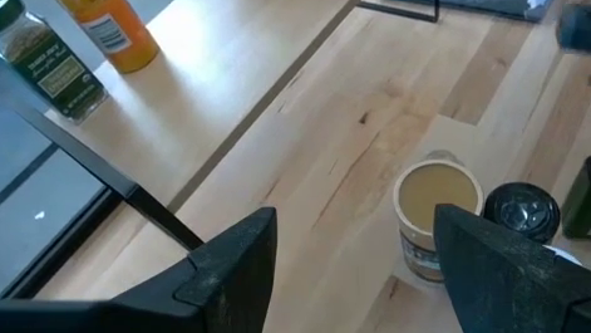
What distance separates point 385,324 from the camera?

33.8cm.

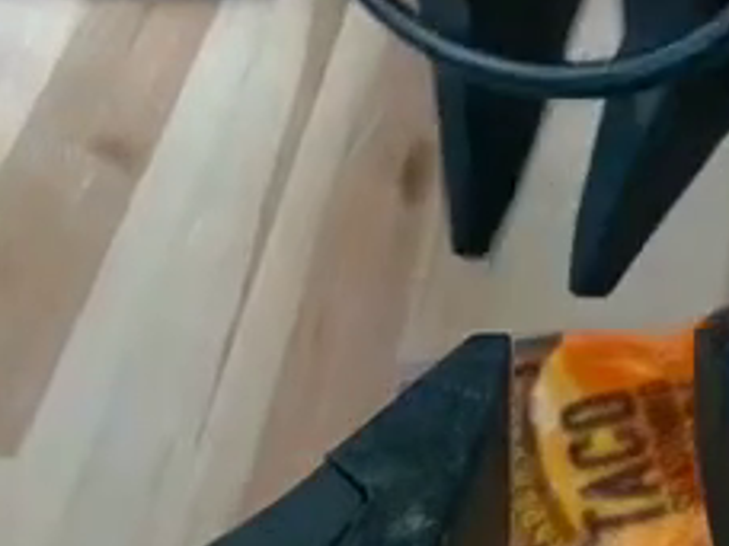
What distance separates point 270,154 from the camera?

31.6cm.

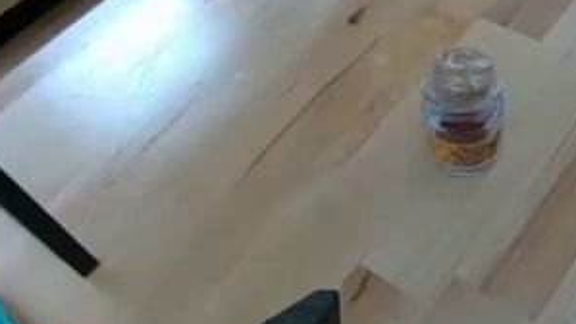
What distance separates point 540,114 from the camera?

33.5cm.

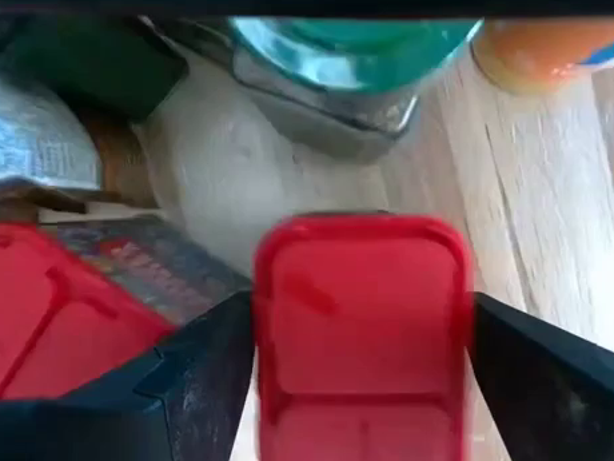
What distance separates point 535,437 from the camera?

7.5cm.

